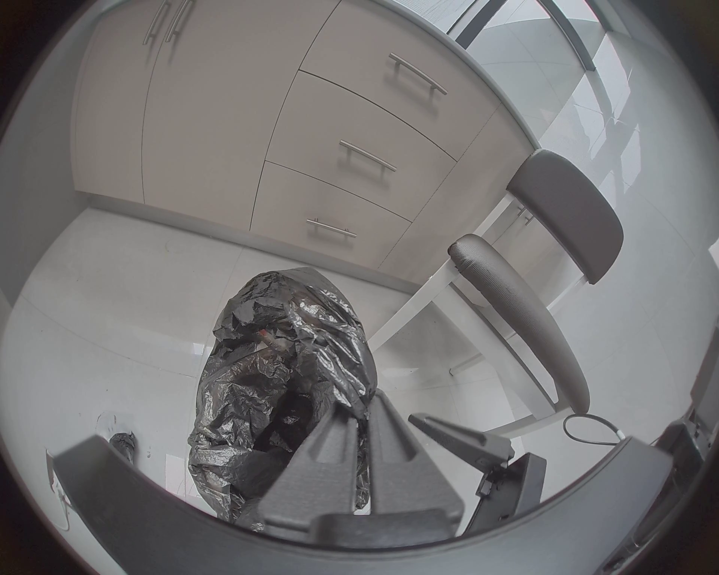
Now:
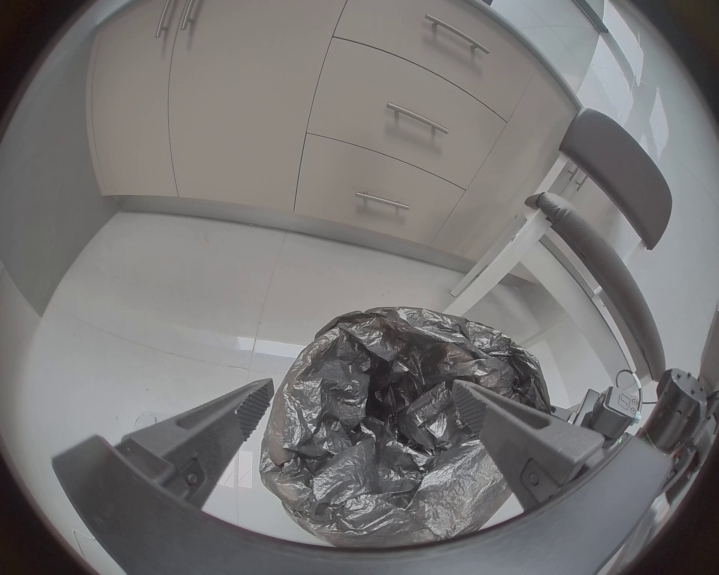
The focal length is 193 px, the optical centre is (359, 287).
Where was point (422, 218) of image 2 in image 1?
[370, 246]
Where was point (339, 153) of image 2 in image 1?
[294, 182]
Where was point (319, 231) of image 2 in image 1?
[274, 249]
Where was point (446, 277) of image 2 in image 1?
[393, 299]
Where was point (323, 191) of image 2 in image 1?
[277, 214]
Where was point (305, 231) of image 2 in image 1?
[261, 247]
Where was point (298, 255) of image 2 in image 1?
[251, 271]
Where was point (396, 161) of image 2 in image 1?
[346, 193]
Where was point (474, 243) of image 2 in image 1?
[420, 270]
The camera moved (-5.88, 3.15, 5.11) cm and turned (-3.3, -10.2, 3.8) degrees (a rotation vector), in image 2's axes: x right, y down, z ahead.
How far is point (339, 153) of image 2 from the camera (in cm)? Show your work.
Same point in image 1: (294, 182)
Lens distortion: too large to triangulate
Estimated depth ≈ 40.5 cm
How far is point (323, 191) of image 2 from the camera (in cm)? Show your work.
Same point in image 1: (277, 214)
Lens distortion: too large to triangulate
Estimated depth ≈ 48.1 cm
